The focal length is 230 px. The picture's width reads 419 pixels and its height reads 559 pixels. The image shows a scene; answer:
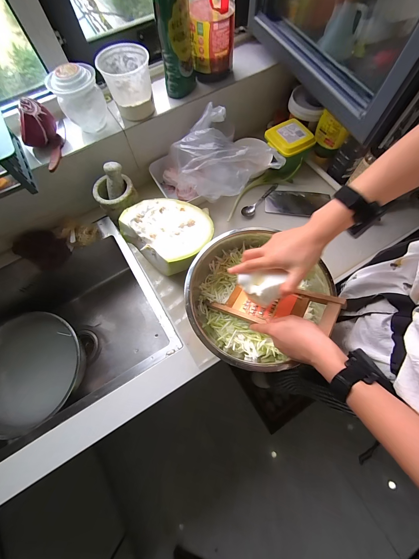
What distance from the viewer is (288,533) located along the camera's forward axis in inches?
44.57

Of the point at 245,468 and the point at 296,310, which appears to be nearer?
the point at 296,310

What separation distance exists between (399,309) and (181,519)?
138.5cm

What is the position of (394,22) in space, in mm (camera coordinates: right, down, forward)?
(541, -749, 666)

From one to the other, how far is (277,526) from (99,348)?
1289mm

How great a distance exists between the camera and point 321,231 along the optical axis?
340 mm

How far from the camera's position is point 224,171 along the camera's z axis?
59.9 cm

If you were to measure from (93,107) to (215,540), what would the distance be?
1726mm

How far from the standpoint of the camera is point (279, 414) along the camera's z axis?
117.6cm

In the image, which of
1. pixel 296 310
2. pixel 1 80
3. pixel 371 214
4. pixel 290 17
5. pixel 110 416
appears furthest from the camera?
pixel 290 17

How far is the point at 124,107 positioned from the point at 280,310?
600mm

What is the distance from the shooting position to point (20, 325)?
65.8 cm

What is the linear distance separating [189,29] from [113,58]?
0.627 ft

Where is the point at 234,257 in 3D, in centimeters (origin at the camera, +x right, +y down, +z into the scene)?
(5.8, -5.1, 53.4)

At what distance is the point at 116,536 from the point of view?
925 millimetres

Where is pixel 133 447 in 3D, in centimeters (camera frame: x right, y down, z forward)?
(-39.8, 88.1, 119.7)

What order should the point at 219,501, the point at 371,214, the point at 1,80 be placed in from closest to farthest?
the point at 371,214, the point at 1,80, the point at 219,501

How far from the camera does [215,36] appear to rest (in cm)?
54.1

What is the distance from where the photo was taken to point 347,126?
493 millimetres

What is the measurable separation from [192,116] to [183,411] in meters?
1.45

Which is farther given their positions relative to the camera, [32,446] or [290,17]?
[290,17]

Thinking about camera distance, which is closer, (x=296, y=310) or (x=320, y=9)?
(x=296, y=310)

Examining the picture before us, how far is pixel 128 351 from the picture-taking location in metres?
0.74
